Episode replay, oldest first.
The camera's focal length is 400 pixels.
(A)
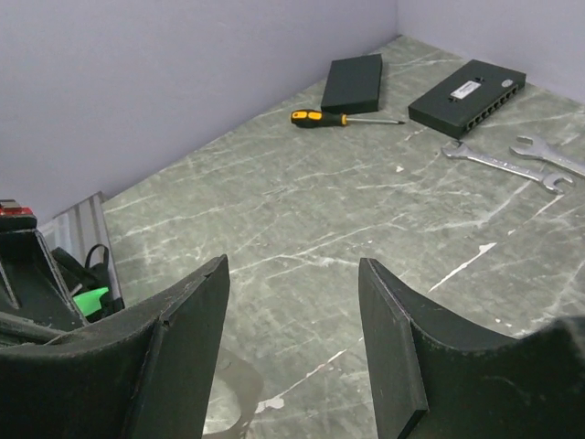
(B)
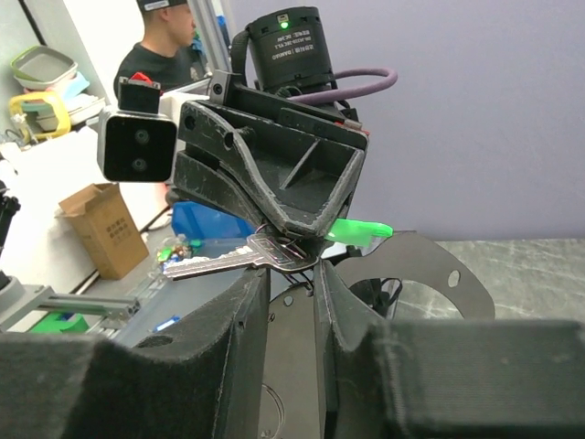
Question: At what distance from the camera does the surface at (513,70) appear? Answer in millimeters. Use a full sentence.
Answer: The depth of the surface at (513,70) is 581 mm.

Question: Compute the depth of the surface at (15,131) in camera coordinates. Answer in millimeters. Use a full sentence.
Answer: The depth at the surface at (15,131) is 2600 mm.

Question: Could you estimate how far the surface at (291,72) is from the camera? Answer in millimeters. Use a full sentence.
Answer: Along the camera's viewing axis, the surface at (291,72) is 272 mm out.

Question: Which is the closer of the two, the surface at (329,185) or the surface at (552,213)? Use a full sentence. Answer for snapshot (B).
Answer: The surface at (329,185) and the surface at (552,213) differ in depth, and the closer of them is the surface at (329,185).

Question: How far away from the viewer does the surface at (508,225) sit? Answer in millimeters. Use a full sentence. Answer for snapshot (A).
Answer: Measured from the camera, the surface at (508,225) is 460 mm away.

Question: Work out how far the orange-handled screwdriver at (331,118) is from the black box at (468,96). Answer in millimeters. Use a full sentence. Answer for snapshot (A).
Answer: The distance from the orange-handled screwdriver at (331,118) to the black box at (468,96) is 221 mm.

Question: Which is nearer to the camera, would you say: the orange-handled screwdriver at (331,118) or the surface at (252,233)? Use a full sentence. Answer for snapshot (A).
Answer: Measured from the camera, the closer of the orange-handled screwdriver at (331,118) and the surface at (252,233) is the surface at (252,233).

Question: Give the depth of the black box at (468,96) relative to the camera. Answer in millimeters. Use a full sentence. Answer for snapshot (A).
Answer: As far as I can tell, the black box at (468,96) is 599 mm from the camera.

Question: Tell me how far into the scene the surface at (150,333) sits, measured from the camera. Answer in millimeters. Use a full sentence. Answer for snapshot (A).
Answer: As far as I can tell, the surface at (150,333) is 82 mm from the camera.

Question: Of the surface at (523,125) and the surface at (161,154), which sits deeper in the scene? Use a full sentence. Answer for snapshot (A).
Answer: Between the surface at (523,125) and the surface at (161,154), the object deeper in the scene is the surface at (161,154).

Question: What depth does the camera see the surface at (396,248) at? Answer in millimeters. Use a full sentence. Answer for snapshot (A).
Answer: The z-distance from the camera to the surface at (396,248) is 488 mm.

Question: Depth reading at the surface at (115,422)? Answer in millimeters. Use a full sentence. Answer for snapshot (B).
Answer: Looking through the camera, the surface at (115,422) is about 35 mm away.

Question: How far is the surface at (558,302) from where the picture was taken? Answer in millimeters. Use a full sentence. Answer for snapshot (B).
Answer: The surface at (558,302) lies at roughly 543 mm from the camera.

